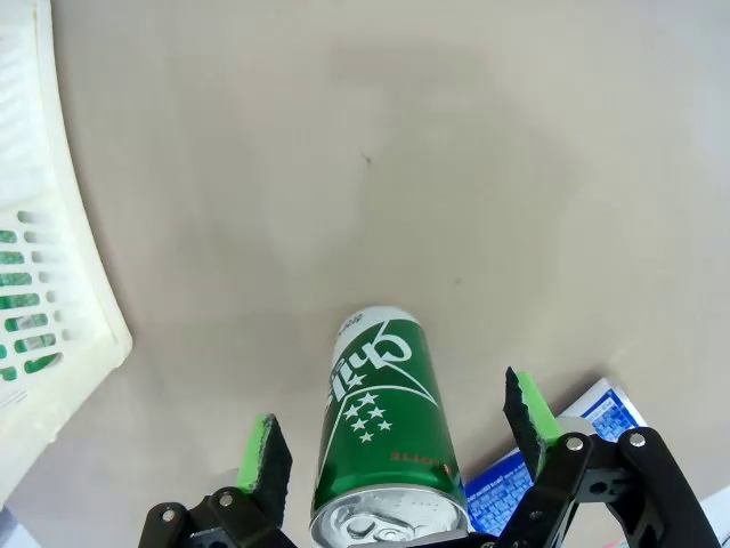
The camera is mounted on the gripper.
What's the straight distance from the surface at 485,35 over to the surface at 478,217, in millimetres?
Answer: Roughly 97 mm in a straight line.
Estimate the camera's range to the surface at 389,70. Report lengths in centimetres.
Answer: It's roughly 18.4 cm from the lens.
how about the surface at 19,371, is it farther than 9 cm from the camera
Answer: yes
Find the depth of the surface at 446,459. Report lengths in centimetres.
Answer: Estimated at 12.5 cm.
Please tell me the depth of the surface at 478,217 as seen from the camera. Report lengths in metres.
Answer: 0.212 m.
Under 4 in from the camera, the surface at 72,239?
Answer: no
